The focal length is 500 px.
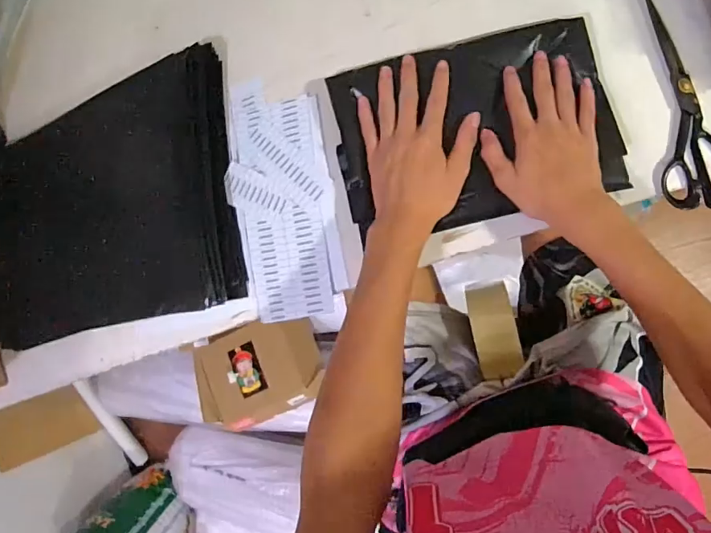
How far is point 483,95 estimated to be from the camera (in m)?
0.446

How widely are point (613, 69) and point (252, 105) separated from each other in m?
0.396

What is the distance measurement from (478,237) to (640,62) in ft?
0.843

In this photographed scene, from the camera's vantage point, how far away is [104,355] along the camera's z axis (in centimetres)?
59.4

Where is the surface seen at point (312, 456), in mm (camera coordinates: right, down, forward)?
(-37, 137, 344)

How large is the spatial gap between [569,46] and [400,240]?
0.845 ft

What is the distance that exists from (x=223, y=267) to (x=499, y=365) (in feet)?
1.041

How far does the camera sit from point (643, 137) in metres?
0.423

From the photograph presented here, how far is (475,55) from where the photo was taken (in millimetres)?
451

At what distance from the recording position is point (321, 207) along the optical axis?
1.688ft

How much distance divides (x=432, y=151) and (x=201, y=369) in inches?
39.98

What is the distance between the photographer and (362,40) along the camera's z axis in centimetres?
50.5

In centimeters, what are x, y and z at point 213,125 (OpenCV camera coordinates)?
(-16.8, -15.6, 53.2)

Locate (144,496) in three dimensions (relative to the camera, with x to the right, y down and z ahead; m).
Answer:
(-0.722, 0.704, 1.363)

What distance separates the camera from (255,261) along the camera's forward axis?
0.537 metres

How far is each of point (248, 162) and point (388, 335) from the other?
0.264 m

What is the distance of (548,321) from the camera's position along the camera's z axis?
516 mm

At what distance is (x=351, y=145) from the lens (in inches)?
18.98
